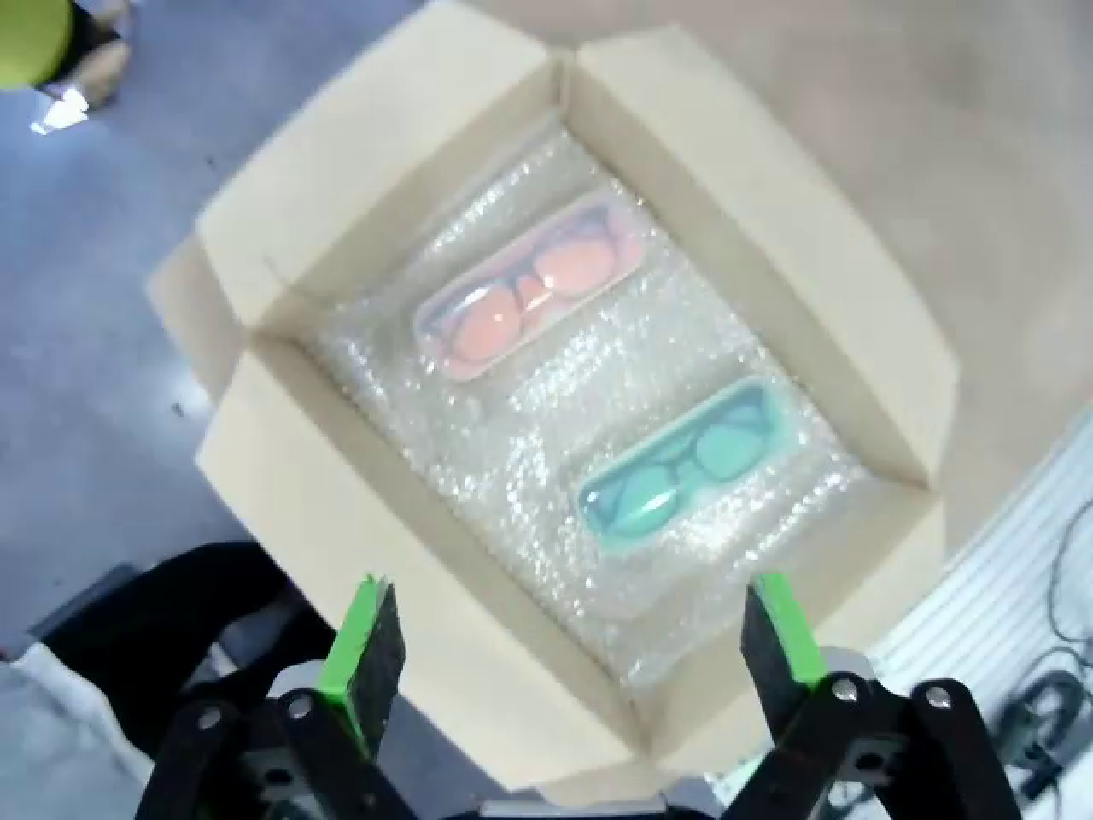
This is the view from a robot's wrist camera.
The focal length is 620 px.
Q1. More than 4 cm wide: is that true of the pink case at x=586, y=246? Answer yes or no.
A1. yes

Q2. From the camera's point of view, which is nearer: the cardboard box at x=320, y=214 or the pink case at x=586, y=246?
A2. Pretty sure it's the cardboard box.

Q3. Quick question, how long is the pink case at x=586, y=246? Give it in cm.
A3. Maybe 17.1 cm.

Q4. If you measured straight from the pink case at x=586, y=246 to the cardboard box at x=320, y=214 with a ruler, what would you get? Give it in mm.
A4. Looks like 181 mm.

